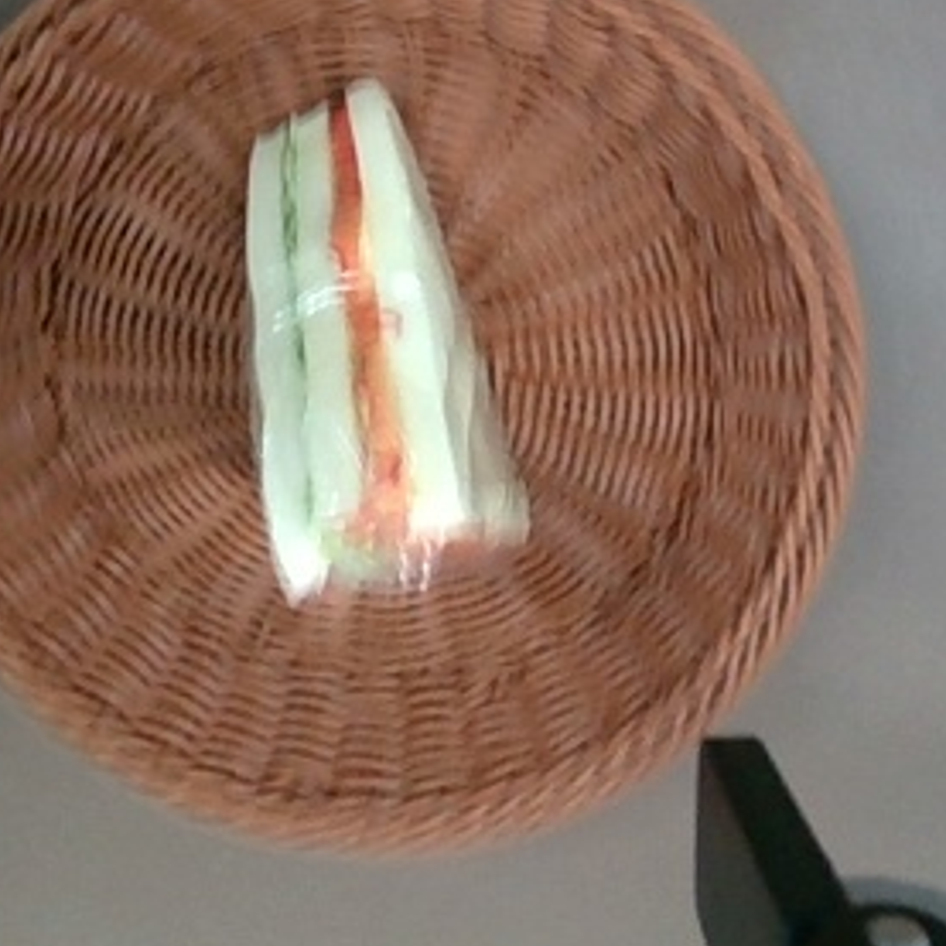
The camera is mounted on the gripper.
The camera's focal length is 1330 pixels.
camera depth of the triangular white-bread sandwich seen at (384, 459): 32.5 centimeters
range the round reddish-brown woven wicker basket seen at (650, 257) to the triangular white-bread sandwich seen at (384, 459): 13.4 centimeters
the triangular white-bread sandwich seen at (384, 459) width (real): 5.7 centimeters
